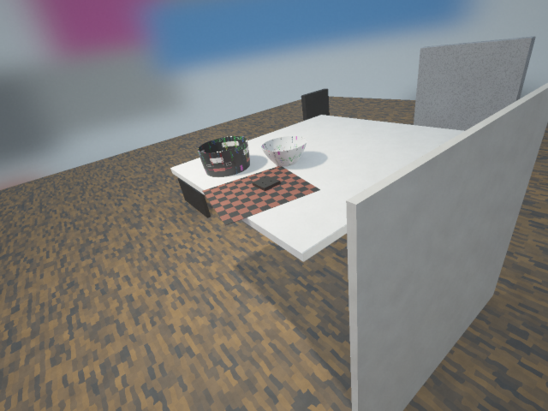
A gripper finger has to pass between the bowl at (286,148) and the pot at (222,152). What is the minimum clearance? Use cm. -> 5.7
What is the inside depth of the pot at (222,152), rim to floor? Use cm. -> 9.6
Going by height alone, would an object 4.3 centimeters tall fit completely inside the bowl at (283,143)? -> Yep.
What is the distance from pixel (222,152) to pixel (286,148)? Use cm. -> 28.1
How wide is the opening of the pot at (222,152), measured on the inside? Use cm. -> 19.8
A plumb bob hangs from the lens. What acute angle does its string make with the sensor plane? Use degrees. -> 29
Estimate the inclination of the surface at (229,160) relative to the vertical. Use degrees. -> 3
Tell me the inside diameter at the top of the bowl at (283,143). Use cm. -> 17.7
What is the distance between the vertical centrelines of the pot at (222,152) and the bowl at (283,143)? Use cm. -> 24.8
